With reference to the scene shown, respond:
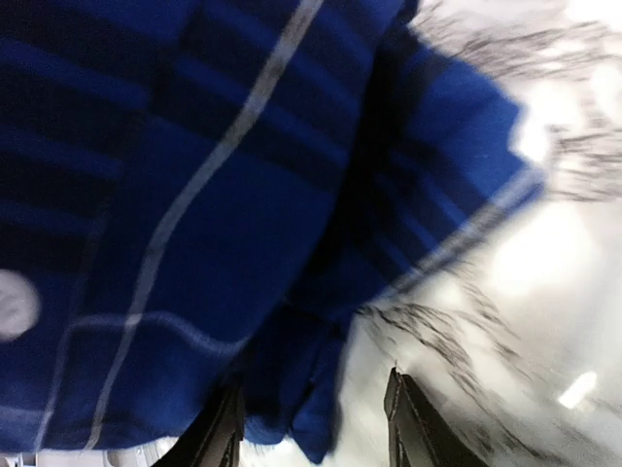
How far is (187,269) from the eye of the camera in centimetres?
6.8

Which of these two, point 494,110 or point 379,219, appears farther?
point 379,219

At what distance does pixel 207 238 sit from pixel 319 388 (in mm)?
85

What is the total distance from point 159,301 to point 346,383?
83mm

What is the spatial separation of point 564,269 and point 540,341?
2.0 cm

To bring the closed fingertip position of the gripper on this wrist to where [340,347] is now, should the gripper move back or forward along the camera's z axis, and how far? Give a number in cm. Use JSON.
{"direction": "forward", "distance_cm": 3.1}

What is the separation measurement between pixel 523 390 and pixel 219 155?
94 millimetres

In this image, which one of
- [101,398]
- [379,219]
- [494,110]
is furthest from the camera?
[379,219]

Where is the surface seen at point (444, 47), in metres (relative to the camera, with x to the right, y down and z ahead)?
(0.056, -0.072, 0.111)

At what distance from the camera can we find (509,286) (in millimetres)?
80

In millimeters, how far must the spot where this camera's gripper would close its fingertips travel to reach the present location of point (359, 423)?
32

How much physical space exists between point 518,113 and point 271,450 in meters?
0.177

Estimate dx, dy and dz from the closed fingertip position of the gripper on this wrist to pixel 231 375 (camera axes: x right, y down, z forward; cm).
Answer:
(-2.2, -1.0, -0.3)

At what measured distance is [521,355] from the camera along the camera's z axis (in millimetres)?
72

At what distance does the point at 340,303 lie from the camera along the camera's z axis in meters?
0.120

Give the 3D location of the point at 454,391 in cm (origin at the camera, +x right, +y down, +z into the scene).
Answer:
(4.5, 4.8, 8.5)

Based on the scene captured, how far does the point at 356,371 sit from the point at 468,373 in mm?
45

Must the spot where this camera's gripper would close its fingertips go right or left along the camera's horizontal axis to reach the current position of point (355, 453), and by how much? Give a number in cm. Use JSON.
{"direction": "right", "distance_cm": 1.9}

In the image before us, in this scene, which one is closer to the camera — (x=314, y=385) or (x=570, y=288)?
(x=570, y=288)

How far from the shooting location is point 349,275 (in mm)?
118

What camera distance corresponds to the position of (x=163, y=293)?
66mm

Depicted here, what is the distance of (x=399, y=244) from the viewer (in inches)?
4.21

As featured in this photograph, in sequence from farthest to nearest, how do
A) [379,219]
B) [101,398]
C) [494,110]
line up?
[379,219], [494,110], [101,398]

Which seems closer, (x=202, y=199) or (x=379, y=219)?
(x=202, y=199)

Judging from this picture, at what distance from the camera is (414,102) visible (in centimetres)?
10.4

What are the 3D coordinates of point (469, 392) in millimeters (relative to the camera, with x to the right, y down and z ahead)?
(48, 47, 81)

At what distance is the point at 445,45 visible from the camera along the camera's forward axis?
111 millimetres
